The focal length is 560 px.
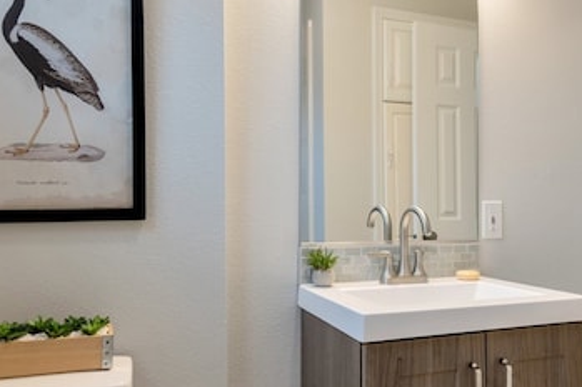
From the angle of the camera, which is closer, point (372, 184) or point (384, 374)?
point (384, 374)

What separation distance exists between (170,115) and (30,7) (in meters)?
0.39

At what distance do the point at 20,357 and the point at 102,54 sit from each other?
0.69 meters

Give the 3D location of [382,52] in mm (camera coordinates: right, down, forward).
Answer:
(286, -437, 1688)

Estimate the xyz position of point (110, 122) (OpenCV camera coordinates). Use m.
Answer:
(-0.43, -0.17, 1.37)

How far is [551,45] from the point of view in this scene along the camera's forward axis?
1901 mm

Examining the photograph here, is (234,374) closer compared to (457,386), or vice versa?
(457,386)

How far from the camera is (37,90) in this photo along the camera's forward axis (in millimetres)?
1314

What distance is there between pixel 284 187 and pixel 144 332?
0.52m

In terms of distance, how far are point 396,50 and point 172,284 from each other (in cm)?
95

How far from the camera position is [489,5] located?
5.92 ft

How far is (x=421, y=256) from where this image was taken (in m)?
1.70

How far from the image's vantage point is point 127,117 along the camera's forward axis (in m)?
1.37

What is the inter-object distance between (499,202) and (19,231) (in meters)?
1.42

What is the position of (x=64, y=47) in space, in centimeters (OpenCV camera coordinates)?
(-53, -34, 133)

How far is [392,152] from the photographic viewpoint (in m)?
1.70

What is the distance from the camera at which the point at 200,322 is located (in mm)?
1436

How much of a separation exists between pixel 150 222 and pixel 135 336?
0.90 feet

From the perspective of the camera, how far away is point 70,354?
1229mm

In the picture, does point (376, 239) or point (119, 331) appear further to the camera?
point (376, 239)

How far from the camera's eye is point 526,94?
1872 millimetres
